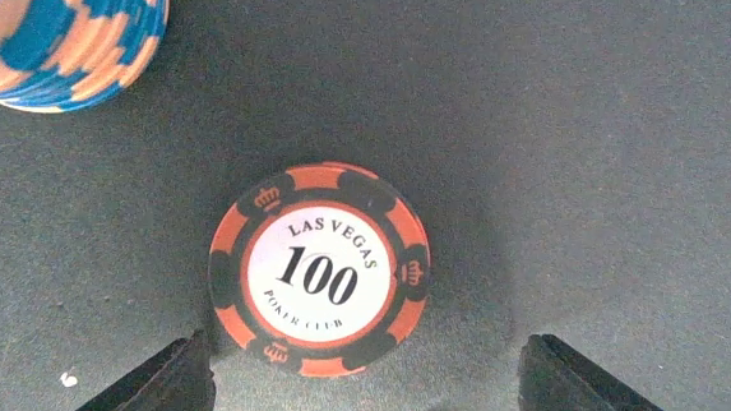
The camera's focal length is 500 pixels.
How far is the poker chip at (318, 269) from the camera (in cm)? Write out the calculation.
True size ≈ 3.9 cm
Edge pixels: (209, 269), (429, 269)
Apparent size = 429 − 209 = 220 px
Distance = focal length × true size ÷ apparent size = 500 × 3.9 ÷ 220 = 8.9 cm
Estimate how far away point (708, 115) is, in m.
0.10
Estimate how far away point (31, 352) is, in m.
0.10
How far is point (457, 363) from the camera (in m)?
0.10
